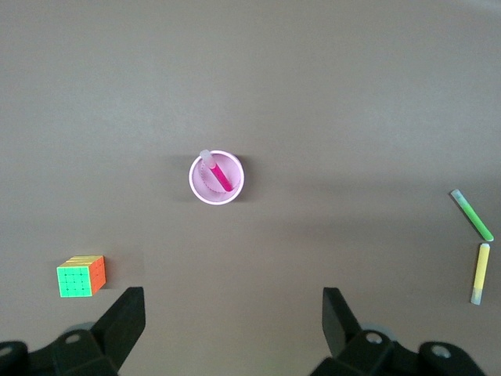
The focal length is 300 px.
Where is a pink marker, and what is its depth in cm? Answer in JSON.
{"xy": [209, 160], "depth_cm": 48.6}
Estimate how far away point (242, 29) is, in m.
0.560
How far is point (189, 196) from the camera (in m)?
0.603
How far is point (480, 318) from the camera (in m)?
0.650
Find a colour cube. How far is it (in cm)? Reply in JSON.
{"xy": [81, 276], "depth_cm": 56.1}
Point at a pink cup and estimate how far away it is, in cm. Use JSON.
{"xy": [206, 187], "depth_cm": 58.1}
